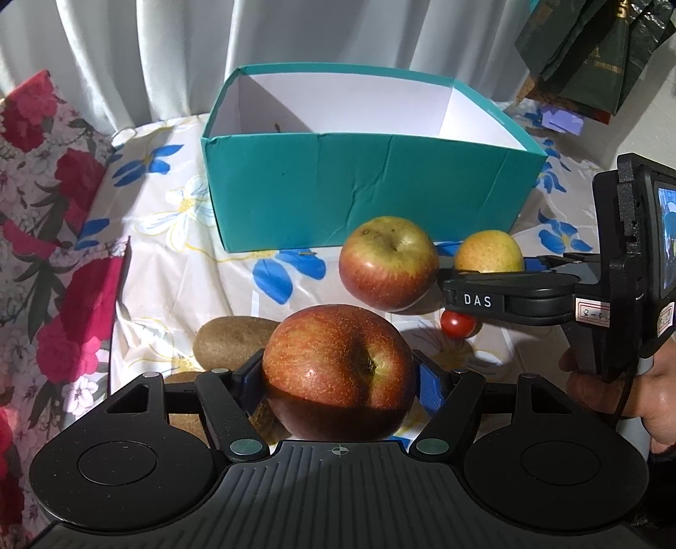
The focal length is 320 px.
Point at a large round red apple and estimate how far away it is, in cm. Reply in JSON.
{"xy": [339, 370], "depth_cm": 10.1}
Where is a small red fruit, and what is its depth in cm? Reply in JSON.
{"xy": [456, 324], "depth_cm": 22.0}
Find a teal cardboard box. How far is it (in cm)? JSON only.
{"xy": [311, 151], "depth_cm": 19.7}
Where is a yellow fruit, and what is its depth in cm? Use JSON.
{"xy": [486, 250], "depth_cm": 22.3}
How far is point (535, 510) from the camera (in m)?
0.037
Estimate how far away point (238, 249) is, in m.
0.262
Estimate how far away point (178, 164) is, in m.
0.344
